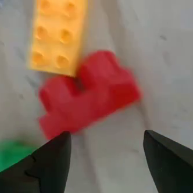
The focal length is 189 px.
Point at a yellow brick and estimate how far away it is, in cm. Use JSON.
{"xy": [57, 35], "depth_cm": 11.7}
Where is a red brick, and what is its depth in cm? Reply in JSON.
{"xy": [88, 93], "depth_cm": 11.8}
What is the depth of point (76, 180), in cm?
14.8
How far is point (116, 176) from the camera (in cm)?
14.3
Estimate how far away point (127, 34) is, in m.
0.130
